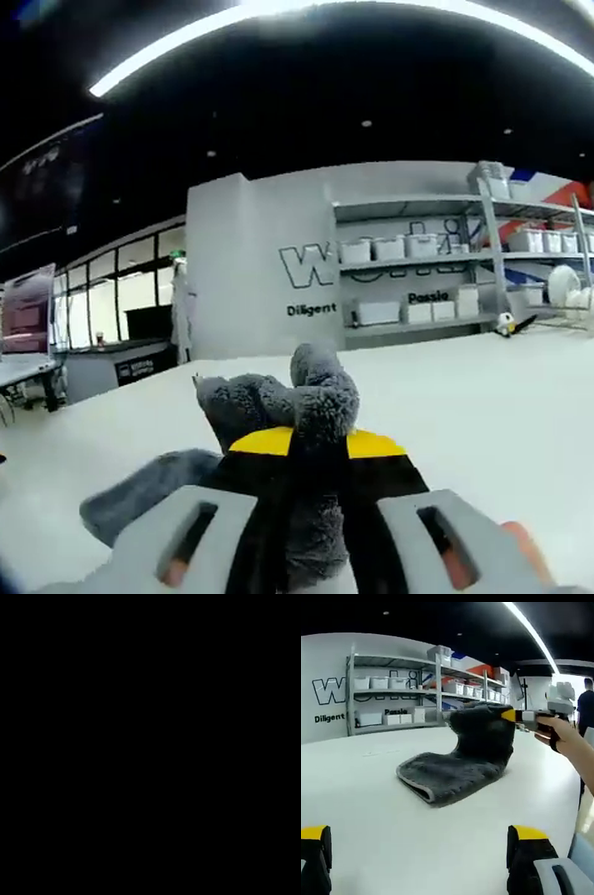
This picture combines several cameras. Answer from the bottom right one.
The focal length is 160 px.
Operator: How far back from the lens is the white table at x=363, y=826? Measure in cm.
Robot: 16.7 cm
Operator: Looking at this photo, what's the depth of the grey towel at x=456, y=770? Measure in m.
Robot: 0.305 m
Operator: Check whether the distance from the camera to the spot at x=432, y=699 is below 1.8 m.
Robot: no
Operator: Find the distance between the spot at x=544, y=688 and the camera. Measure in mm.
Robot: 5607 mm
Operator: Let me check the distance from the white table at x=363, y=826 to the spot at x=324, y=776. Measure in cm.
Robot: 23.7 cm
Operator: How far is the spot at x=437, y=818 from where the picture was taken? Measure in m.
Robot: 0.204 m
